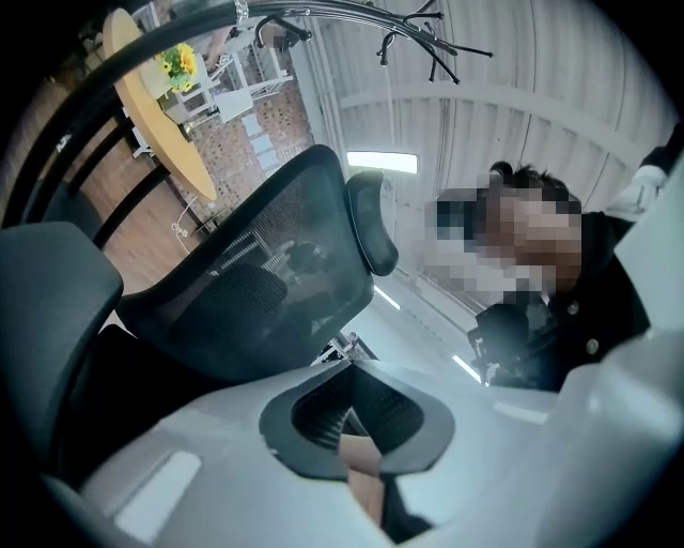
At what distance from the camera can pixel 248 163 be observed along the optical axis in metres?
1.737

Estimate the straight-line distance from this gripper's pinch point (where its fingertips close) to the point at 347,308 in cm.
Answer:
39.4

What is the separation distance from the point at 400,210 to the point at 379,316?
101.08 inches

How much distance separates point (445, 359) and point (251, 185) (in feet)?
15.674

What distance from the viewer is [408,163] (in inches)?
51.26

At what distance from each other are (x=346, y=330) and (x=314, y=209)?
3.788 meters

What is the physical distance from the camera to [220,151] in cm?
144.4

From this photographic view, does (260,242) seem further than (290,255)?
No

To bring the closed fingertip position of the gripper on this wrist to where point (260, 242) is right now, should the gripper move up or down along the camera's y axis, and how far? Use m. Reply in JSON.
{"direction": "up", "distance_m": 0.110}

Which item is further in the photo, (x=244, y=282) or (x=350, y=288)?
(x=350, y=288)

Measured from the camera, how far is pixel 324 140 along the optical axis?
81.51 inches

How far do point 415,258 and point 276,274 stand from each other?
2791mm

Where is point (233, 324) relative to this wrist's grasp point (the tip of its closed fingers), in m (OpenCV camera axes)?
(-0.207, 0.032, 0.137)

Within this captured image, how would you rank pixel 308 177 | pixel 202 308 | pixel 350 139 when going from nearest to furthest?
pixel 202 308
pixel 308 177
pixel 350 139

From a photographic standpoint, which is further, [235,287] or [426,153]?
[426,153]

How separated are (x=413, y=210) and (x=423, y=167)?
0.647m

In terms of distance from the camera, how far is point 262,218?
233mm

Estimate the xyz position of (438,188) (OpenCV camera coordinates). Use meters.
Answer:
(1.133, -1.074, 1.675)

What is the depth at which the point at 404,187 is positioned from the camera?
81.01 inches

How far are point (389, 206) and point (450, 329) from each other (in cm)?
233.9

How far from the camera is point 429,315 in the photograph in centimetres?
285.7

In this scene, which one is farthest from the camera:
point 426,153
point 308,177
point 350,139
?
point 350,139

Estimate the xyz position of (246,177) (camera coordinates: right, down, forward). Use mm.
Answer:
(-1375, -1379, 1821)

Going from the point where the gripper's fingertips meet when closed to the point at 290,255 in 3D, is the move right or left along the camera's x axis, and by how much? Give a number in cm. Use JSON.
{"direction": "left", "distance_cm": 11.6}

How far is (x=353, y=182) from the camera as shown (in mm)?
348

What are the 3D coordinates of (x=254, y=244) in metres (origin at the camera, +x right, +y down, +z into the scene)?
(-0.147, -0.052, 0.239)

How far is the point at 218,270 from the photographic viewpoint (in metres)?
0.207
